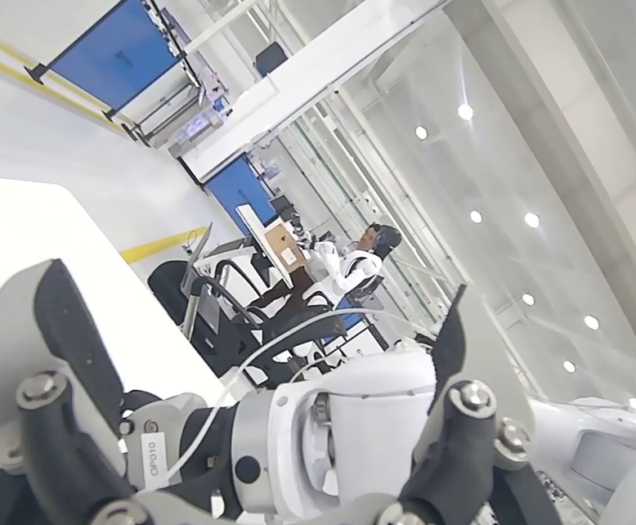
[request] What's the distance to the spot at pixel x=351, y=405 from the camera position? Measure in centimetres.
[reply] The depth of the spot at pixel x=351, y=405 is 21.5 centimetres.
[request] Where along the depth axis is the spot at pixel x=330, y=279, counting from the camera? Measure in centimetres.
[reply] The spot at pixel x=330, y=279 lies at roughly 284.5 centimetres from the camera.
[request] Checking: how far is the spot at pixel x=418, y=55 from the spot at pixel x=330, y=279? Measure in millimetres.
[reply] distance from the spot at pixel x=418, y=55 to the spot at pixel x=330, y=279 is roughly 4091 millimetres
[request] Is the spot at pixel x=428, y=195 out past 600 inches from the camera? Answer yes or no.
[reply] no
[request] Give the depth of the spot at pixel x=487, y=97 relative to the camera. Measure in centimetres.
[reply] The spot at pixel x=487, y=97 appears at a camera distance of 544.8 centimetres.
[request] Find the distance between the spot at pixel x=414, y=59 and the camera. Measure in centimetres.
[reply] The estimated depth of the spot at pixel x=414, y=59 from the camera is 546.2 centimetres.
